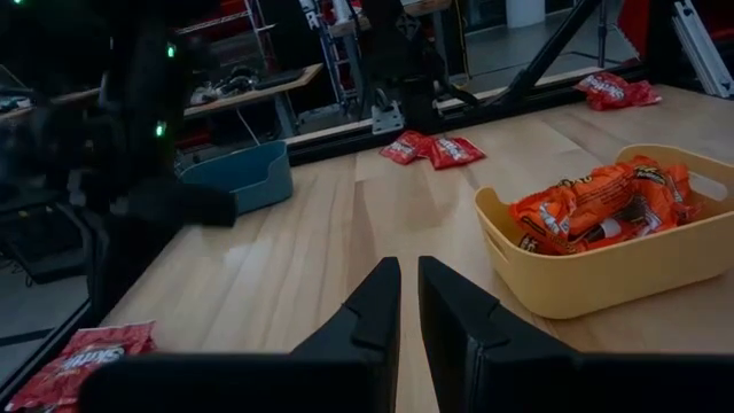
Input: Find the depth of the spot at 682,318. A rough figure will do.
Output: The camera is 22cm from the spot at 682,318.
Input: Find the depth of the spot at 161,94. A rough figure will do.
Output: The camera is 27cm from the spot at 161,94.
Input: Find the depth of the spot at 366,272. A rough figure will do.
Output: The camera is 33cm from the spot at 366,272.
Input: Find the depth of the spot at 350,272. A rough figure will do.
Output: The camera is 33cm from the spot at 350,272.
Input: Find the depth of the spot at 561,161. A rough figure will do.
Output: The camera is 42cm from the spot at 561,161.
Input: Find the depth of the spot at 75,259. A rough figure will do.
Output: The camera is 233cm from the spot at 75,259.
